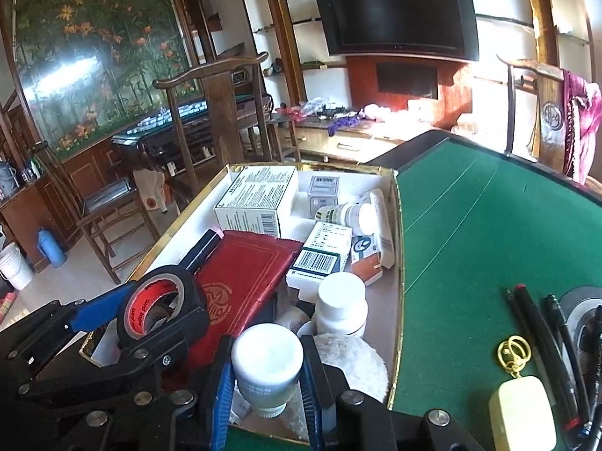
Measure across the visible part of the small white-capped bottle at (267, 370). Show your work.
Physical span ≈ 2.4 cm
Opposite edges: (234, 370), (300, 370)
Span in the image = 300 - 234 = 66 px
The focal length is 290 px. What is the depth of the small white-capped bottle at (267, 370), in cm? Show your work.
Depth = focal length * physical span / span in the image = 290 * 2.4 / 66 = 10.5 cm
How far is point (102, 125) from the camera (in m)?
2.200
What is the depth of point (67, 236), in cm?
221.0
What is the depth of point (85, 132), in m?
2.120
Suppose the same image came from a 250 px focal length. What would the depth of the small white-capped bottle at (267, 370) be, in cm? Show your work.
Depth = focal length * physical span / span in the image = 250 * 2.4 / 66 = 9.1 cm
